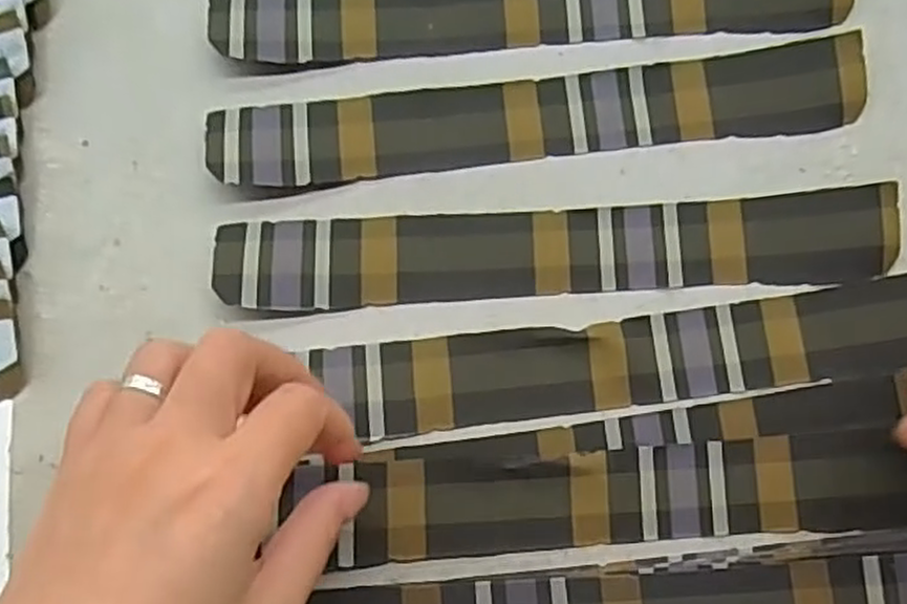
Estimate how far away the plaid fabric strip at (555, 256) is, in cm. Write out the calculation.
Endpoints: (210, 274), (899, 230)
Physical span ≈ 26.7 cm
Apparent span = √((899 - 210)² + (274 - 230)²) = 690 px
Focal length ≈ 780 px
Distance = focal length × physical span / apparent span = 780 × 26.7 / 690 = 30.2 cm
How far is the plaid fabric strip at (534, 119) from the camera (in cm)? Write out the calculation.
Endpoints: (204, 161), (867, 78)
Physical span ≈ 26.6 cm
Apparent span = √((867 - 204)² + (161 - 78)²) = 668 px
Distance = focal length × physical span / apparent span = 780 × 26.6 / 668 = 31.1 cm
